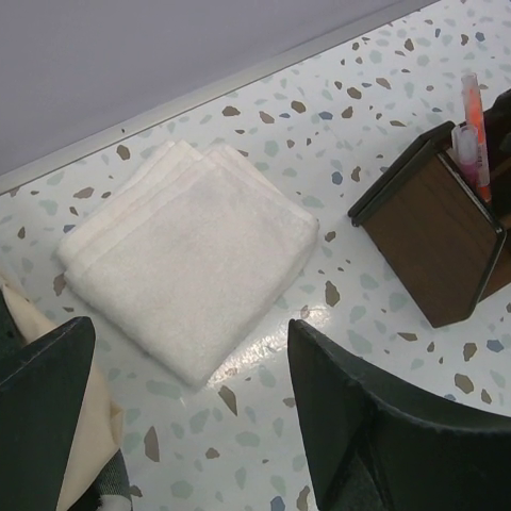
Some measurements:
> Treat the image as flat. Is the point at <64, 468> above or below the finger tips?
below
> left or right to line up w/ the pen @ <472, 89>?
right
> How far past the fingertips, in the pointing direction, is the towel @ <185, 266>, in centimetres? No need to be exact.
16 centimetres
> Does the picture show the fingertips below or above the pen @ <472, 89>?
below
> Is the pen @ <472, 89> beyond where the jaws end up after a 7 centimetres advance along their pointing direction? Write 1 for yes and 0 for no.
1
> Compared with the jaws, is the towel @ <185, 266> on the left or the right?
left
